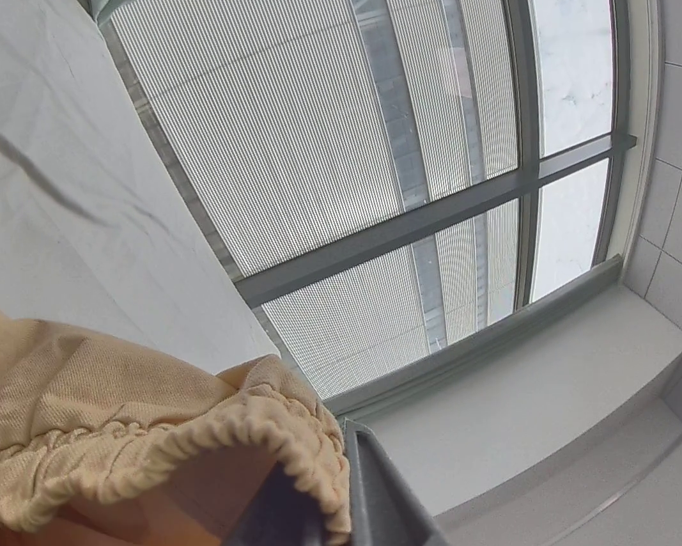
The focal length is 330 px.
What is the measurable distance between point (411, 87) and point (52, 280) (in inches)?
53.99

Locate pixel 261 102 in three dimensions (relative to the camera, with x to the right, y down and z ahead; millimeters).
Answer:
(-290, -627, 1107)

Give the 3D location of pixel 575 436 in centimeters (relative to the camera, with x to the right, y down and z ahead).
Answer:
(139.8, 98.4, 162.4)

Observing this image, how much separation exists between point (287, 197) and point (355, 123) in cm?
41.9

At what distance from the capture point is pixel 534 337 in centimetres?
215.7

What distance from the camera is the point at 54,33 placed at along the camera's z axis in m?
0.477

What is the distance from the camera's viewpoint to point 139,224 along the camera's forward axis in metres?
0.723

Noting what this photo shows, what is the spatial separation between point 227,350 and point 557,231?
6.838 feet

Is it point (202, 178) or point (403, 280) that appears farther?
point (403, 280)

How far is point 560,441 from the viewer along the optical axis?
163.5cm

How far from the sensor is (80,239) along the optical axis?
1.571 ft

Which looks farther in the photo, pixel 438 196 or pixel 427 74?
pixel 438 196

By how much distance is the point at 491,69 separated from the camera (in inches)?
51.17

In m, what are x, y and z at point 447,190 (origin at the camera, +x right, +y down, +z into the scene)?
(0.548, -0.416, 1.624)

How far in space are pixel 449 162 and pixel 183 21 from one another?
1.286m

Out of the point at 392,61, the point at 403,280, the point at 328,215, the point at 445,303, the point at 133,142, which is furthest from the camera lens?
the point at 445,303

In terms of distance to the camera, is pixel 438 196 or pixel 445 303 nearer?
pixel 438 196

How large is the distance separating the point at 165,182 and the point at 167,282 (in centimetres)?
42.3

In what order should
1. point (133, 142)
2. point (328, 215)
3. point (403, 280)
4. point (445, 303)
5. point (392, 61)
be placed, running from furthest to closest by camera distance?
point (445, 303), point (403, 280), point (328, 215), point (392, 61), point (133, 142)

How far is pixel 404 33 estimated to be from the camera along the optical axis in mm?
1104

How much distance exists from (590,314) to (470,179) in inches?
60.77

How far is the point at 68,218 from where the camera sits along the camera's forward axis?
459 millimetres

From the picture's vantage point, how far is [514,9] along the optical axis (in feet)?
3.698
